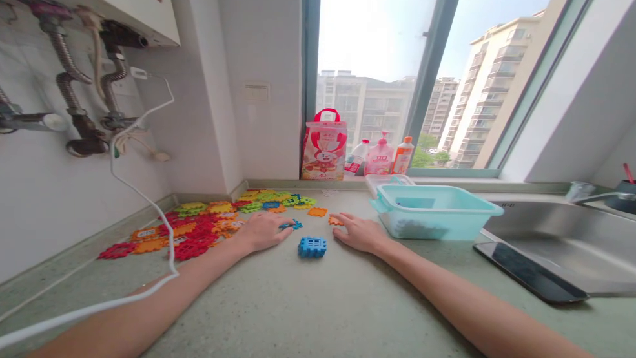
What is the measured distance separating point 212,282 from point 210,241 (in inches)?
5.39

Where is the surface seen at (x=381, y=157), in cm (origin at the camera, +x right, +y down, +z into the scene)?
(24.6, -10.9, 78.8)

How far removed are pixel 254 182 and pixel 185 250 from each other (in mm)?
413

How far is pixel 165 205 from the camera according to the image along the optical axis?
1.939 ft

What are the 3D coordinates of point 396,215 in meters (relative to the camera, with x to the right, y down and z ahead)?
(0.177, 0.109, 0.459)

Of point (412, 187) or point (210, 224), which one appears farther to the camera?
point (412, 187)

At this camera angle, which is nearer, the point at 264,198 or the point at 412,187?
the point at 412,187

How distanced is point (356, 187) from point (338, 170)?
0.112 m

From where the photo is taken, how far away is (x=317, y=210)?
602 millimetres

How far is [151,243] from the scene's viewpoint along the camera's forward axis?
1.438ft

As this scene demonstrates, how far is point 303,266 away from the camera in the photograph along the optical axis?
0.386 m

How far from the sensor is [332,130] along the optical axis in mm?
699

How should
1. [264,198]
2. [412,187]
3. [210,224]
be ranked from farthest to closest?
[264,198] > [412,187] > [210,224]

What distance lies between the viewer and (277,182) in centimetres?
78.9

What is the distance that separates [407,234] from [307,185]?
42.6cm

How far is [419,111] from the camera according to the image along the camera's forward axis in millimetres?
782

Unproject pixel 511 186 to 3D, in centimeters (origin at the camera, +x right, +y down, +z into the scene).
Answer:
(85.0, 4.4, 90.2)

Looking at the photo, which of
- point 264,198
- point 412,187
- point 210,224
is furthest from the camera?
point 264,198

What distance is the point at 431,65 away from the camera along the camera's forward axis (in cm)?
71.6

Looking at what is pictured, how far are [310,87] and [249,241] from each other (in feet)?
2.310

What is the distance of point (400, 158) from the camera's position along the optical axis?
0.812 m

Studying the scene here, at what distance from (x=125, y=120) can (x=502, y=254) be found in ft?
2.875
